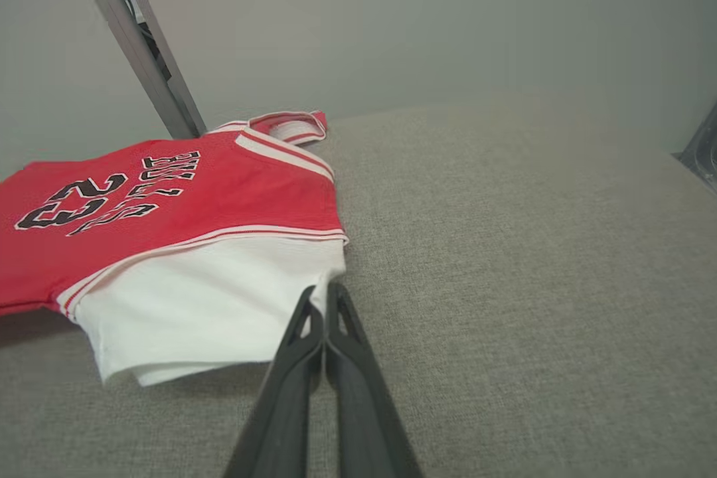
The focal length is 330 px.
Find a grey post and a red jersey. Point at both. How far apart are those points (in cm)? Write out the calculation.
Grey post: at (151, 67), depth: about 52.6 cm
Red jersey: at (161, 192), depth: about 25.2 cm
Gap in the image plane: about 30.6 cm
Depth gap = 52.6 - 25.2 = 27.4 cm
Straight-line distance = sqrt(gap in the image plane^2 + depth gap^2) = sqrt(30.6^2 + 27.4^2) = 41.1 cm
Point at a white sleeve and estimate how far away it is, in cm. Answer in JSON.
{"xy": [208, 306], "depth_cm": 14.5}
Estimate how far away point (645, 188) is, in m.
0.205
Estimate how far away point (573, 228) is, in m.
0.193
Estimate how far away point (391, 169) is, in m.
0.256
